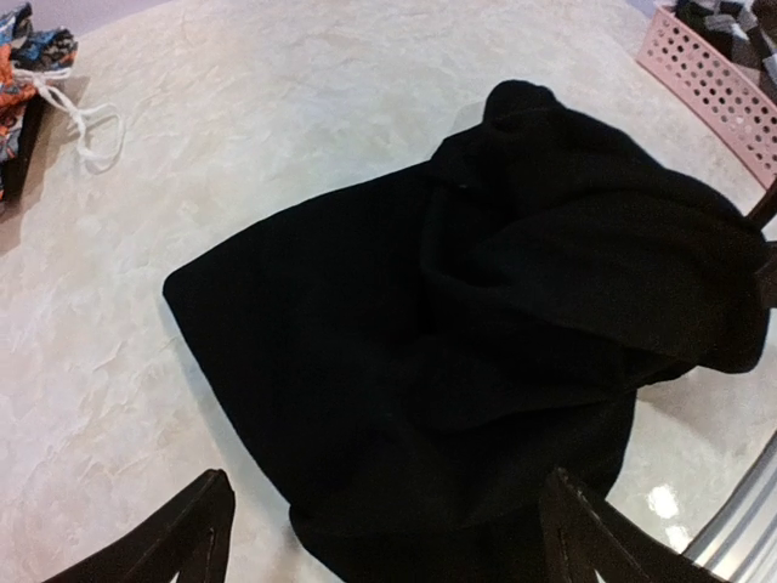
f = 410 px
To reach the white drawstring, what x, y, z offset in centimeters should be added to the fingertip position? Axes are the camera's: x right, y down, z forward.
[-26.6, -20.6, 13.9]
